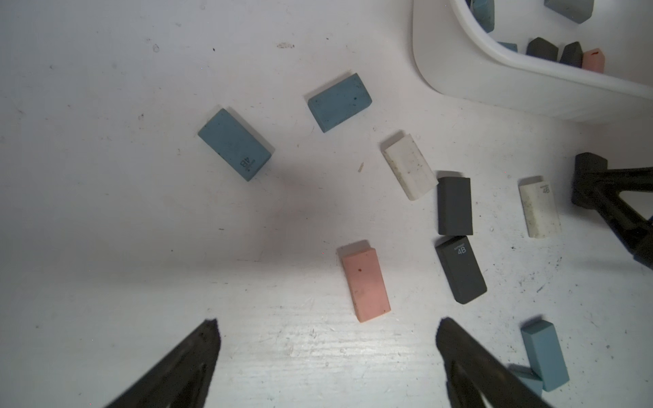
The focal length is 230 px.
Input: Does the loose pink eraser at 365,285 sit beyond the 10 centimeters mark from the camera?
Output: Yes.
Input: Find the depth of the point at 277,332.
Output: 16.1 centimeters.
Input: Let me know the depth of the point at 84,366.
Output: 14.1 centimeters.
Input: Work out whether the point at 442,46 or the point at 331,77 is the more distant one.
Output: The point at 331,77.
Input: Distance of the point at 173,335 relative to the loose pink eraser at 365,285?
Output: 13.2 centimeters.
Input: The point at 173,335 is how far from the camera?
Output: 15.1 centimeters.
